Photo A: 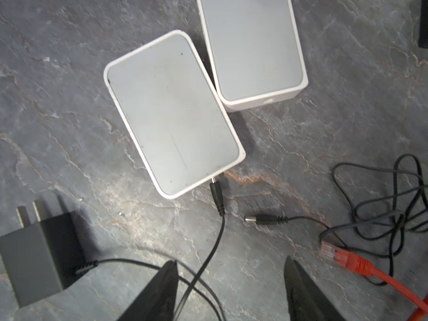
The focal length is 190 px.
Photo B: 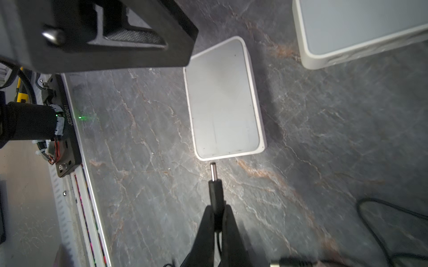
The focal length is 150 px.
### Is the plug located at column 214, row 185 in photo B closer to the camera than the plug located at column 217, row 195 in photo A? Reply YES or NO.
YES.

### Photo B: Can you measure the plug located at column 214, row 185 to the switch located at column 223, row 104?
78 mm.

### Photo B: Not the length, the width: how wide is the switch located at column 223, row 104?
72 mm.

